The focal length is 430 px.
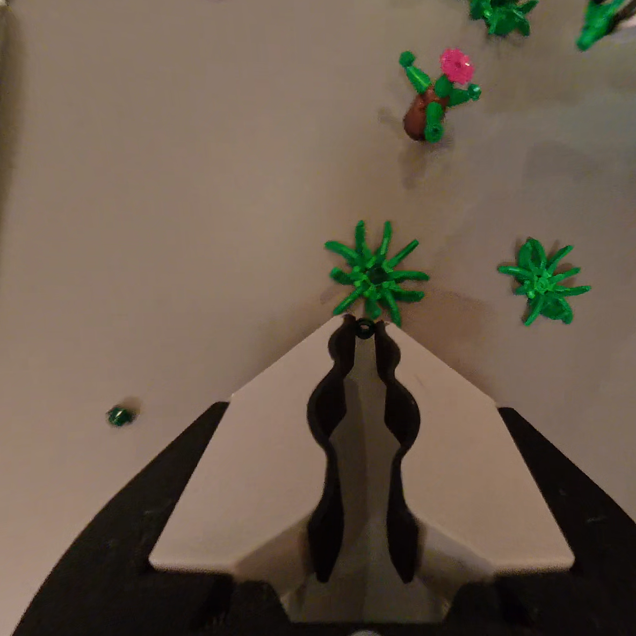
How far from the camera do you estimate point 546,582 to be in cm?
5.5

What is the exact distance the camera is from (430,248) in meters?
0.198

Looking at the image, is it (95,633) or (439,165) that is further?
(439,165)

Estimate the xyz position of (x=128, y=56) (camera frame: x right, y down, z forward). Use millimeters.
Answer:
(-70, -98, 189)

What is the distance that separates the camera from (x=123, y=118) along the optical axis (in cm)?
18.1

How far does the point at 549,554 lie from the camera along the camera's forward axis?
0.190 ft

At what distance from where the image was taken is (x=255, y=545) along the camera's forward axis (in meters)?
0.064

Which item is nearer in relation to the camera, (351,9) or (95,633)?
(95,633)

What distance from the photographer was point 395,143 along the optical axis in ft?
0.685

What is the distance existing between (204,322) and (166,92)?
0.304 feet

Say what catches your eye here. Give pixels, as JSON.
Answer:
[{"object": "tiny dark-green ring", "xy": [363, 326]}]

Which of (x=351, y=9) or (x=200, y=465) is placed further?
(x=351, y=9)

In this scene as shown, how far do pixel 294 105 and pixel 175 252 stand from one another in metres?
0.085

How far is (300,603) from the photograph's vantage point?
14.5 cm

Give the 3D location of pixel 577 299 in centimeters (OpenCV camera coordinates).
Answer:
(13.5, -0.9, 21.1)

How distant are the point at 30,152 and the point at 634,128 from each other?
309 mm

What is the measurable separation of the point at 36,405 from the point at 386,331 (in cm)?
11.3

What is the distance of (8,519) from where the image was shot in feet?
0.451
